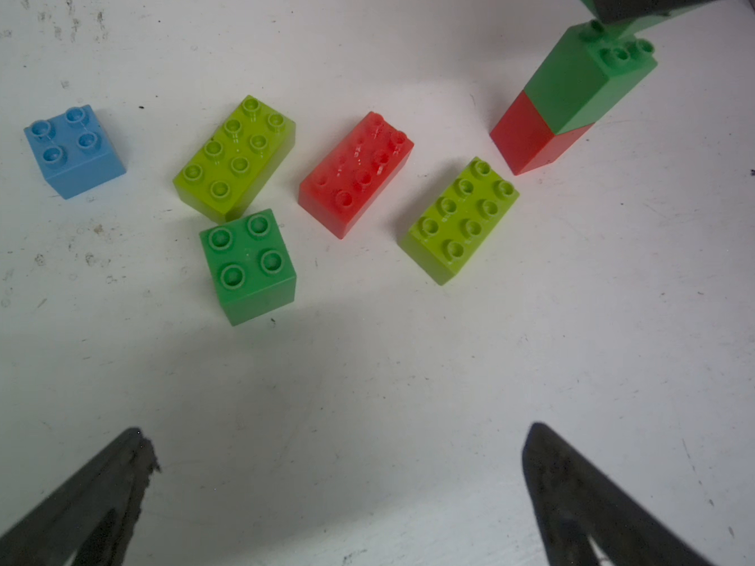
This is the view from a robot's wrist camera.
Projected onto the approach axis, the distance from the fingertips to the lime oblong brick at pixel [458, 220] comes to 11.5 cm.
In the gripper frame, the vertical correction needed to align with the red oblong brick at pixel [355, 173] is 2.4 cm up.
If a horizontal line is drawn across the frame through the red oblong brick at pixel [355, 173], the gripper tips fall below it.
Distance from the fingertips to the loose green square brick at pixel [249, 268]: 7.7 cm.
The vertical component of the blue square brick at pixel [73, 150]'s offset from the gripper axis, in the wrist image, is 3.8 cm up.
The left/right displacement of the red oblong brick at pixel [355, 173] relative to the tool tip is 0.9 cm to the right.
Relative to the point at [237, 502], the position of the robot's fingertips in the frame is higher.
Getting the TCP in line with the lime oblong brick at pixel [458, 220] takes 6.2 cm to the right and 0.4 cm up.
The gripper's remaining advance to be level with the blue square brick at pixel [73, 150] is 11.7 cm.
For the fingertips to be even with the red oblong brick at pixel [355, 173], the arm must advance 12.5 cm.
